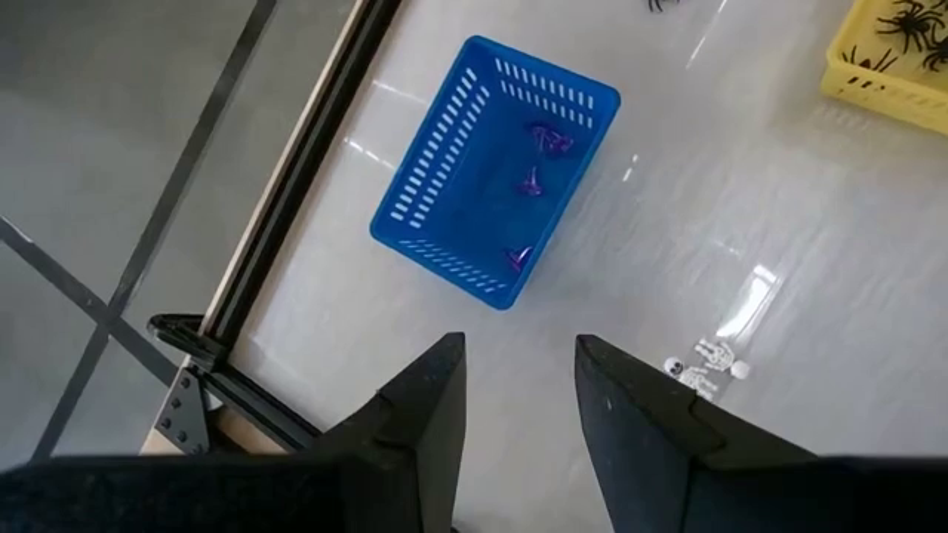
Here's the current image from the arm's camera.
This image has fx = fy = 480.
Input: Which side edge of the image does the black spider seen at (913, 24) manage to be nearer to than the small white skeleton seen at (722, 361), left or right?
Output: right
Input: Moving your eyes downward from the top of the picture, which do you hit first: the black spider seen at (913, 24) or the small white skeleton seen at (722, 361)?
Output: the black spider
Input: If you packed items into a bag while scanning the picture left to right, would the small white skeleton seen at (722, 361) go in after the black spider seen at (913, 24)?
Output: no
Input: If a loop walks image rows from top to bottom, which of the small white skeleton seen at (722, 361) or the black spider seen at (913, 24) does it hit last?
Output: the small white skeleton
